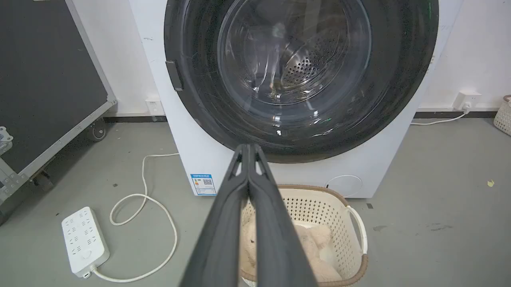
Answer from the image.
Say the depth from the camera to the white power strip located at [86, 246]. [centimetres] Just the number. 56.9
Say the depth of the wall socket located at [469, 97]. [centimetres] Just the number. 91.3
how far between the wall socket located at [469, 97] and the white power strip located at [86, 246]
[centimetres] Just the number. 171.9
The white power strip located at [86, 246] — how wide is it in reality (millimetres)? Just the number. 108
